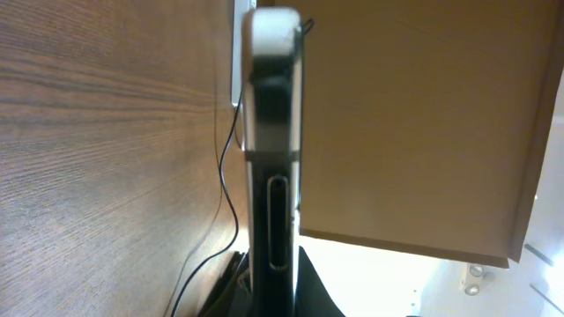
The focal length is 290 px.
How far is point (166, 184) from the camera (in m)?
0.301
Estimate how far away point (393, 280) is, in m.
3.011
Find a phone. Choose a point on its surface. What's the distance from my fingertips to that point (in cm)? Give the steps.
Where the fingertips would meet: at (279, 260), depth ≈ 9.5 cm
Phone: at (273, 36), depth ≈ 5.3 cm
Ahead = object depth - fingertip depth = 5.3 - 9.5 = -4.2 cm
Right of the fingertips ≈ -0.1 cm
Down from the fingertips ≈ -5.7 cm
Straight-line distance = sqrt(ahead^2 + right^2 + down^2) = sqrt((-4.2)^2 + (-0.1)^2 + (-5.7)^2) = 7.1 cm
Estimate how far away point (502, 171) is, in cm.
86.0
